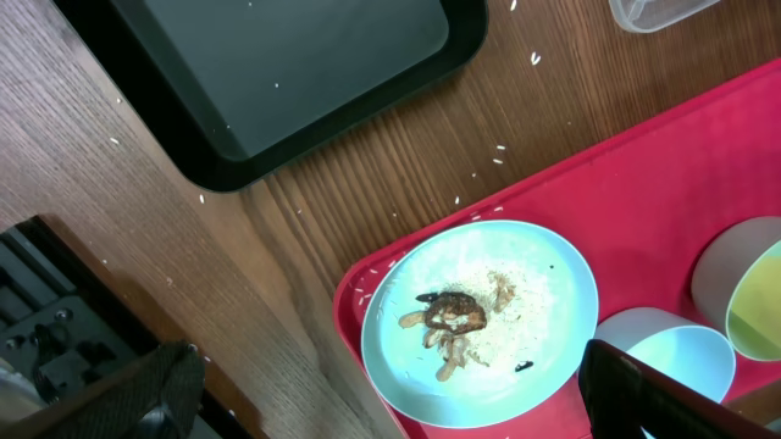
[request] If the robot shifts sideways to the camera's right, does it go away from or toward the black tray located at (223, 164)?
[reply] away from
[request] For the shortest reach from an image edge to the red tray located at (641, 199), should the arm enter from the right or left edge?
[reply] right
